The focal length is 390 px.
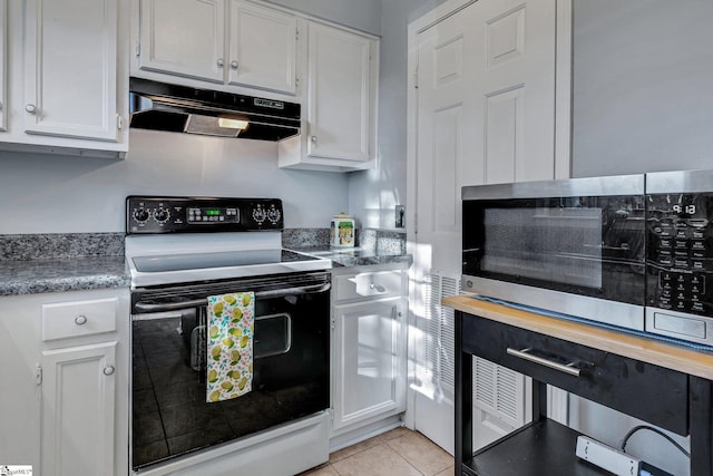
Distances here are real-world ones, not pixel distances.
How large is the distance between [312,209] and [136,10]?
132 centimetres

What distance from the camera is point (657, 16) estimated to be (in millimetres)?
1156

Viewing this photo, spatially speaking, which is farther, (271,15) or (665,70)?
(271,15)

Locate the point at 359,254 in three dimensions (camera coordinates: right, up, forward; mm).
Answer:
(15, -88, 2027)

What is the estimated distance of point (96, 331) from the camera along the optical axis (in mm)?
1314

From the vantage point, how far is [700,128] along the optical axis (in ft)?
3.51

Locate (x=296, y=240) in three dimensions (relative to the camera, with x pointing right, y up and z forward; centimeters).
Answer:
(-37, -1, 241)

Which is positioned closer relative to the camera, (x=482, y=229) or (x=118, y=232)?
(x=482, y=229)

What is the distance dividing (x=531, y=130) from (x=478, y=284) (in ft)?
2.17

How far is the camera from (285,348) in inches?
64.0

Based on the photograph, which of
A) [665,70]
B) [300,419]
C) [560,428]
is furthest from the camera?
[300,419]

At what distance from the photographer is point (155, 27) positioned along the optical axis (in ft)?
5.47

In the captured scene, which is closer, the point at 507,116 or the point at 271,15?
the point at 507,116

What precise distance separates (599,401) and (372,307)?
1.12m

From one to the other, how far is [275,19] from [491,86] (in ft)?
3.73

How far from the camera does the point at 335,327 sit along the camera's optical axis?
180 cm

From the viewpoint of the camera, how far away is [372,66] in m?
2.30

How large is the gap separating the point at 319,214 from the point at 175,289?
1.24m

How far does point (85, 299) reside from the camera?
1.30 m

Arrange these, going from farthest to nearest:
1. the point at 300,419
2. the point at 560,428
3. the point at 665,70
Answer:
the point at 300,419, the point at 560,428, the point at 665,70

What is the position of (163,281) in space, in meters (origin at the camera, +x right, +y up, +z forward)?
(-0.68, -0.15, 1.36)

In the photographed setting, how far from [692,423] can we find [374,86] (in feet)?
6.82

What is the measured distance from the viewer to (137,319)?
4.44 feet
